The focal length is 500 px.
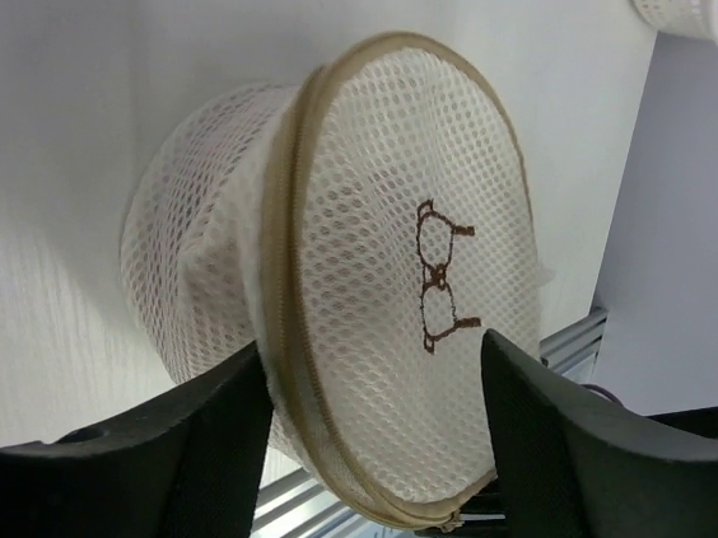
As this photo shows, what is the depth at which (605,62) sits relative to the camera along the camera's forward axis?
502mm

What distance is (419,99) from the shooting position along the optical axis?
0.168 m

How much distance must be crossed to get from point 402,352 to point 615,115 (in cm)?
52.5

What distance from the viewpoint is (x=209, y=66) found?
0.746 feet

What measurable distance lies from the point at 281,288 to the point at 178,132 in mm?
128

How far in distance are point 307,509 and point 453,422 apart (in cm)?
24.2

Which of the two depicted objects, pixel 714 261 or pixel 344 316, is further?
pixel 714 261

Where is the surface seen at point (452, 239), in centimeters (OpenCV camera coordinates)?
(3.5, -1.1, 18.7)

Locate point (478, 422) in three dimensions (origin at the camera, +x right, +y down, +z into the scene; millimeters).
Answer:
(45, 58, 185)

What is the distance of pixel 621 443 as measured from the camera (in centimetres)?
6.5

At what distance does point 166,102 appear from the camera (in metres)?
0.219

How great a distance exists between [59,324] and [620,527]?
22.2 centimetres

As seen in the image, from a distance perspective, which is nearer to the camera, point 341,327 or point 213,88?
point 341,327

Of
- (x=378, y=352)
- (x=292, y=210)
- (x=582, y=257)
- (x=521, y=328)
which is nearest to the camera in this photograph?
(x=292, y=210)

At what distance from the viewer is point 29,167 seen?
192mm

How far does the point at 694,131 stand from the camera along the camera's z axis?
62.1 centimetres

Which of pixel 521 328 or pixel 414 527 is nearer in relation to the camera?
pixel 414 527

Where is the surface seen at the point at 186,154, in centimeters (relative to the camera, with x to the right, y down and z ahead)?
(-6.8, -4.5, 20.1)

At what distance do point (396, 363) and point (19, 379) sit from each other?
162 millimetres

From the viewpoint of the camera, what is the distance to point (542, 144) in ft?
1.503

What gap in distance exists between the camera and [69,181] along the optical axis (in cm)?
20.2

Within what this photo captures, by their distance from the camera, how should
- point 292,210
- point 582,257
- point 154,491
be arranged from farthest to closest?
point 582,257 → point 292,210 → point 154,491

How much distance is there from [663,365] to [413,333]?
2.237ft
